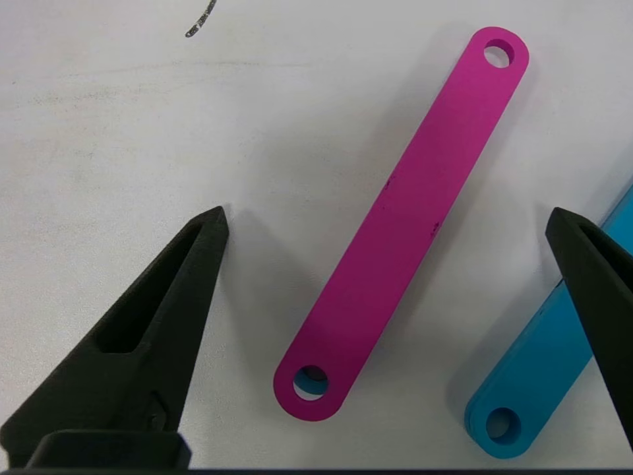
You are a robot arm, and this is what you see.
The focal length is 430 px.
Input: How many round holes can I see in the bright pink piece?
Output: The bright pink piece has two round holes.
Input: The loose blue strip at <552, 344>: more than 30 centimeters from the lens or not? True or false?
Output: False.
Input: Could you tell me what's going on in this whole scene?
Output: A flat pink strip with rounded ends lies diagonally on a whitish surface, with a blue strip partly in view at the lower right. Two black gripper fingers reach in from the left and right sides.
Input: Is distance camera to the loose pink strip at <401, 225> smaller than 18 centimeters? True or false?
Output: True.
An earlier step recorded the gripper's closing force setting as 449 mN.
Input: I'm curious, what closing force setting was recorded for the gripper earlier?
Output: The recorded closing force setting was 449 mN.
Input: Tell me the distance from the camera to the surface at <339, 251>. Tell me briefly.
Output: It's about 13.1 centimeters away.
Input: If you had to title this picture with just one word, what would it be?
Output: Strips
